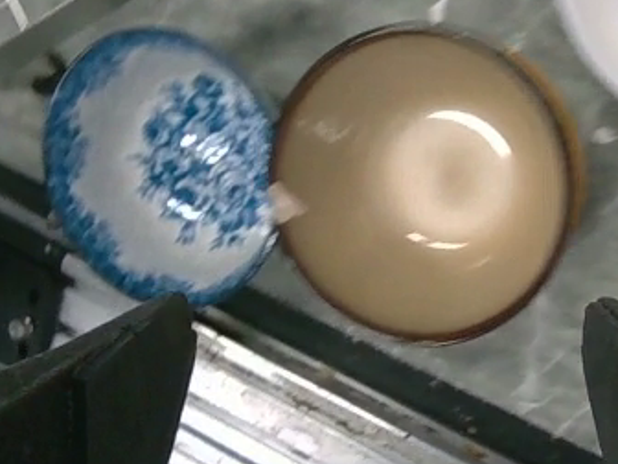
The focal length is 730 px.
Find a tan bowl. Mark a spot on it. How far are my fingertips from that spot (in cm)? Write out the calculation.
Where the fingertips would meet: at (399, 306), depth ~ 14.9 cm
Tan bowl: at (429, 181), depth ~ 30.0 cm
Ahead = object depth - fingertip depth = 30.0 - 14.9 = 15.1 cm
Right of the fingertips ~ 0.9 cm
Down from the fingertips ~ -3.5 cm
Straight-line distance = sqrt(ahead**2 + right**2 + down**2) = sqrt(15.1**2 + 0.9**2 + (-3.5)**2) = 15.5 cm
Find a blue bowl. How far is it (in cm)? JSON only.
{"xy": [162, 188], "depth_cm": 35.1}
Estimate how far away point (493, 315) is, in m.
0.253
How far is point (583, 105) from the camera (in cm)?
29.9
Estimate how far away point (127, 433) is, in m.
0.117
